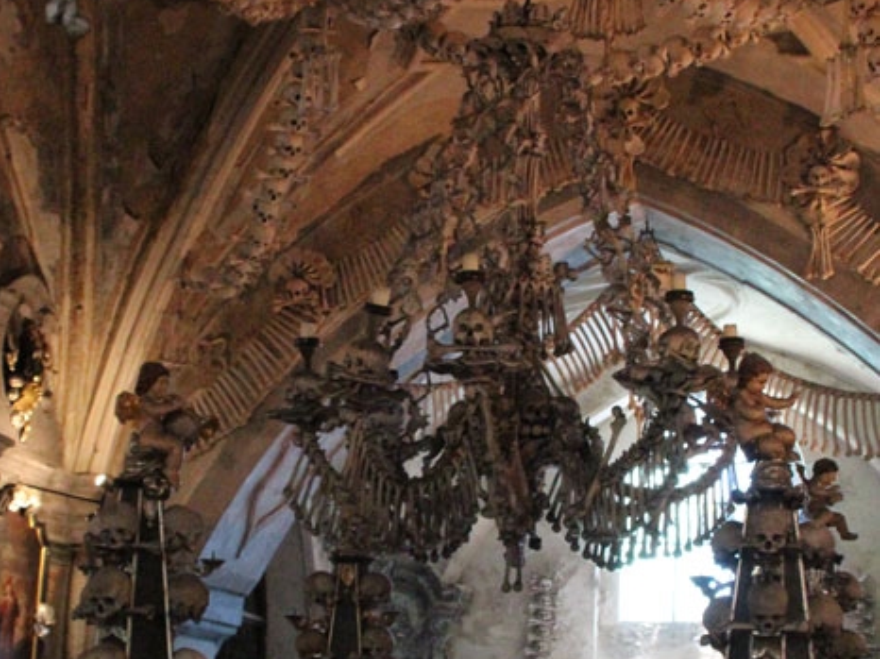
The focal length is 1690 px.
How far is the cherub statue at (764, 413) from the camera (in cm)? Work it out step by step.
Edges: (755, 352), (756, 462)
True size ≈ 34.5 cm
Apparent size = √((756 - 755)² + (462 - 352)²) = 110 px
Depth = focal length × true size / apparent size = 1690 × 34.5 / 110 = 530.0 cm
